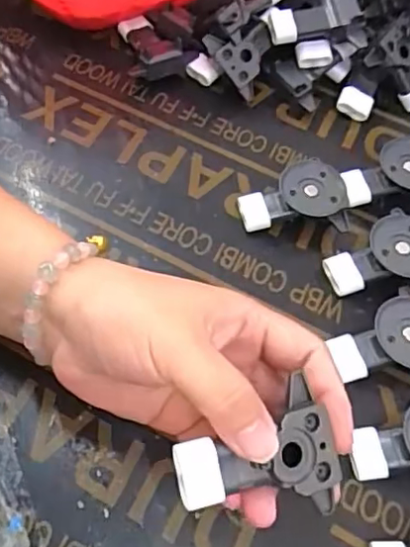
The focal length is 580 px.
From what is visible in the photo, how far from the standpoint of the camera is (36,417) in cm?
32.6

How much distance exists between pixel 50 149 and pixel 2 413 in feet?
0.616

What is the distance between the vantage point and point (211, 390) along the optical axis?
23.6 cm

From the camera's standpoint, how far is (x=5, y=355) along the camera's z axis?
33.8 centimetres

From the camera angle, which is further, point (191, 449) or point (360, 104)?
point (360, 104)

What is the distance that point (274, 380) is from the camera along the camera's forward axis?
295 millimetres

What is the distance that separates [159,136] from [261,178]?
8.1 cm

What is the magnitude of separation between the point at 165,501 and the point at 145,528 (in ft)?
0.056

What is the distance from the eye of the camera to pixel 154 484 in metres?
0.324

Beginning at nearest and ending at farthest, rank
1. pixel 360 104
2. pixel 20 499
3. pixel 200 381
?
pixel 200 381 → pixel 20 499 → pixel 360 104

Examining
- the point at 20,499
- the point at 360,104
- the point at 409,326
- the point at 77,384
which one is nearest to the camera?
the point at 77,384

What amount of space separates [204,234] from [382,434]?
15.7 cm

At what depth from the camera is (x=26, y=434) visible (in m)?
0.322

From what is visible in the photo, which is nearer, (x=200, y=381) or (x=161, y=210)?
(x=200, y=381)

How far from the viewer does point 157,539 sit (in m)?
0.313

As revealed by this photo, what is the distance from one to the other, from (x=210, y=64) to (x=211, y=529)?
12.39 inches

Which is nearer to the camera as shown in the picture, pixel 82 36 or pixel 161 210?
pixel 161 210

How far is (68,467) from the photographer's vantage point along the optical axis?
1.047 feet

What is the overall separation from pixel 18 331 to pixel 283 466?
0.458 ft

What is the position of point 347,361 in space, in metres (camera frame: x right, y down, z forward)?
(0.082, 0.050, 0.359)

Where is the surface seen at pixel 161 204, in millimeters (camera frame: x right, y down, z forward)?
(-30, -49, 396)

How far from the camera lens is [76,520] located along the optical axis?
12.13 inches

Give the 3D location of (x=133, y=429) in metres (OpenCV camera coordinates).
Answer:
(-0.041, 0.087, 0.330)
